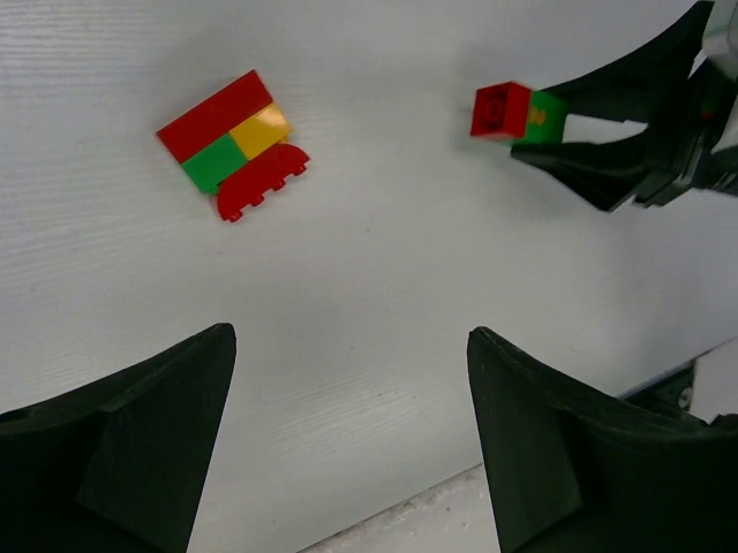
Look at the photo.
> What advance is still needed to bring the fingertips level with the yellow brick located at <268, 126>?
0.145 m.
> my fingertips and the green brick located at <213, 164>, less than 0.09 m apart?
No.
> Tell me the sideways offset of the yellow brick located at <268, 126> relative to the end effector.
0.049 m to the left.
